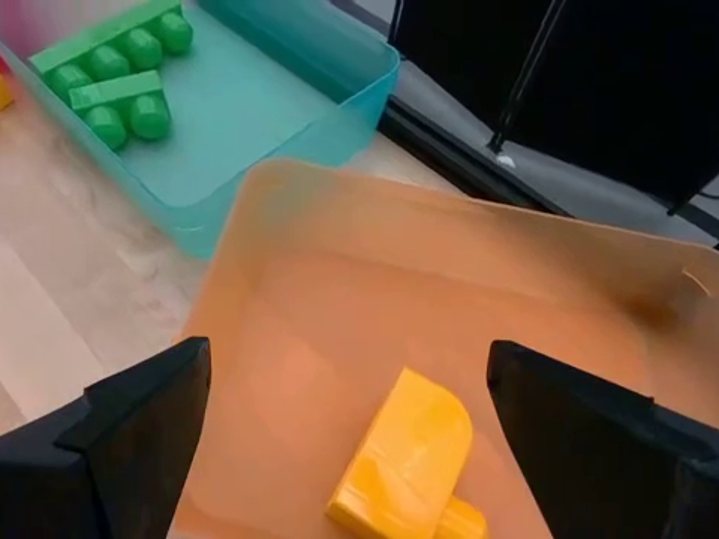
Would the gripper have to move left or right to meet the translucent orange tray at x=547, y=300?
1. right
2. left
1
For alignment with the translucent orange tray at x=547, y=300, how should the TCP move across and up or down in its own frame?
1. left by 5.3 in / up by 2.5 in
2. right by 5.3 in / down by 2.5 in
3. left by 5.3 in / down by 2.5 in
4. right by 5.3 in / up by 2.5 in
2
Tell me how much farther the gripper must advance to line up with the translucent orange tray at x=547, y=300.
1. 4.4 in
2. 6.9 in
2
